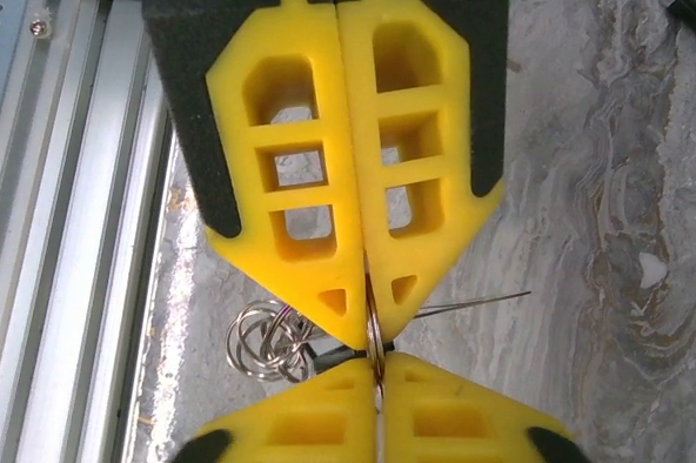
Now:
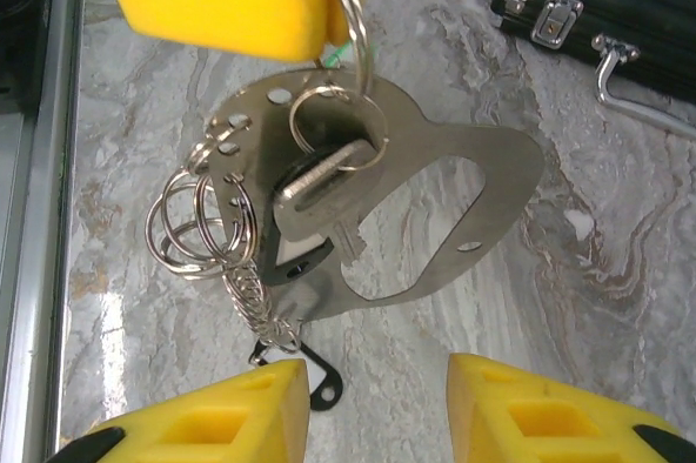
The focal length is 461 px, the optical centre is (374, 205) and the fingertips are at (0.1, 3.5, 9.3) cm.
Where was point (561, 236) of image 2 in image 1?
[625, 278]
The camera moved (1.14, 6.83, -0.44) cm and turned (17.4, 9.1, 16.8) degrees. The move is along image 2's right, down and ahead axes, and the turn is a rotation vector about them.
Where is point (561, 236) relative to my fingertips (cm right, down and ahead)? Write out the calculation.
Match in image 1: (625, 278)
Lens distortion: small
With the camera's turn undone = (625, 278) rotated by (-17.4, -9.1, -16.8) degrees = (582, 351)
Disparity in y = 351 - 236 = 115 px
Pixels from centre = 351 - 205 = 146 px
Depth = (focal length * move down - pixels from centre * move ahead) / disparity = (461 * 6.83 - 146 * (-0.44)) / 115 = (3148.63 - (-64.24)) / 115 = 3212.87 / 115 = 27.9 cm
Right of the camera = (x - centre x) * depth / focal length = (561 - 374) * 27.9 / 461 = 11.3 cm
Down from the camera = (y - centre y) * depth / focal length = (236 - 205) * 27.9 / 461 = 1.9 cm
Offset = (right, down, depth) - fingertips = (11.3, 1.9, 27.9) - (0.1, 3.5, 9.3) = (11.2, -1.6, 18.6) cm
If I closed now, would that point be between the fingertips? no
